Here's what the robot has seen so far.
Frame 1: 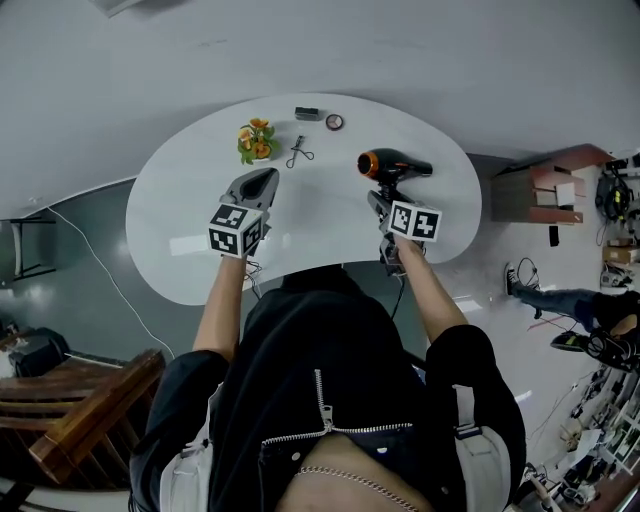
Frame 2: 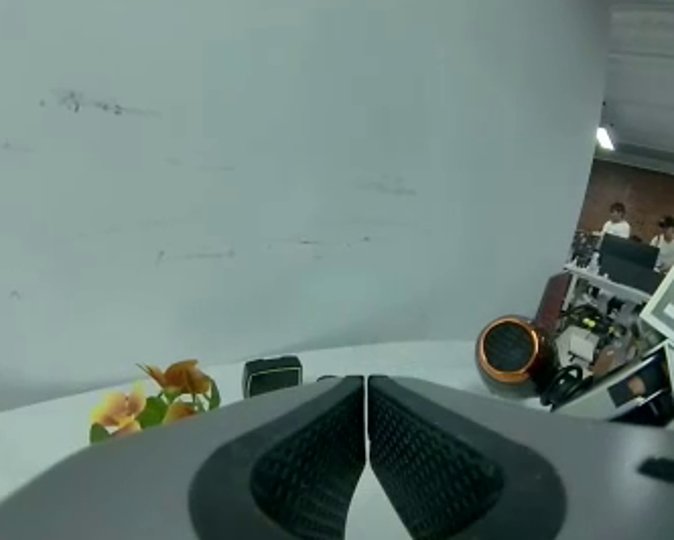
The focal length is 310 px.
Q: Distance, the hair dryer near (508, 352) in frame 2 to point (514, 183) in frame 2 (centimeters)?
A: 64.8 cm
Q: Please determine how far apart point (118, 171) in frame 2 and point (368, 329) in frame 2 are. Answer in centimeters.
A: 45.5 cm
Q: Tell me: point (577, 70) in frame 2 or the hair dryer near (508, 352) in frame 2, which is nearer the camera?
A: The hair dryer near (508, 352) in frame 2
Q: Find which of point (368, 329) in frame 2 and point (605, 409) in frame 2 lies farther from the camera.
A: Point (368, 329) in frame 2
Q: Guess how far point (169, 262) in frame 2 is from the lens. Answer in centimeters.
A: 31.9 cm
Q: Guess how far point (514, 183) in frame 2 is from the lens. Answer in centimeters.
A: 72.1 cm
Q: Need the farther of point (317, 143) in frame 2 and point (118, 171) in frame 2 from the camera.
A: Point (317, 143) in frame 2
